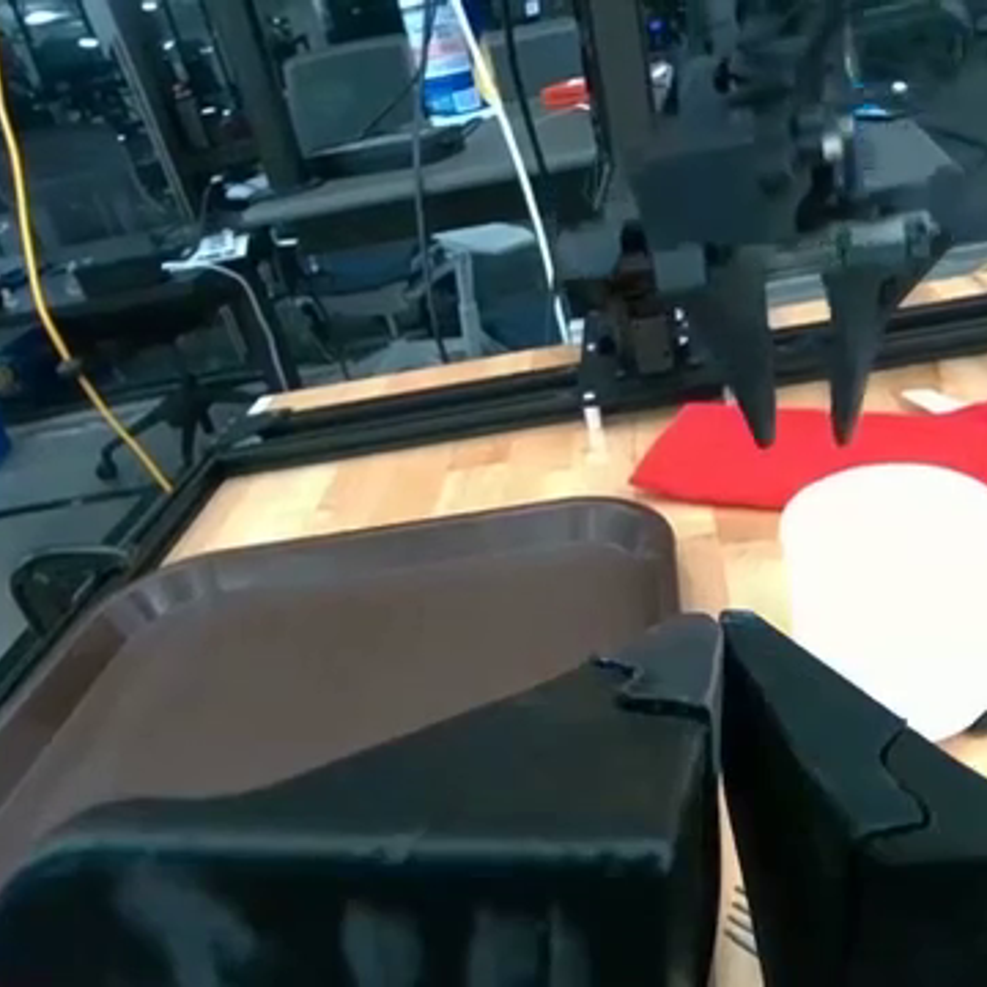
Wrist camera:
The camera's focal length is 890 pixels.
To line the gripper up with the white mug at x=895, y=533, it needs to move 4.0 in right.
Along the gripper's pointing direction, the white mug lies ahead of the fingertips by 8.9 in.
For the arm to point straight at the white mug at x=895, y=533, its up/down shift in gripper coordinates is 2.9 in down.
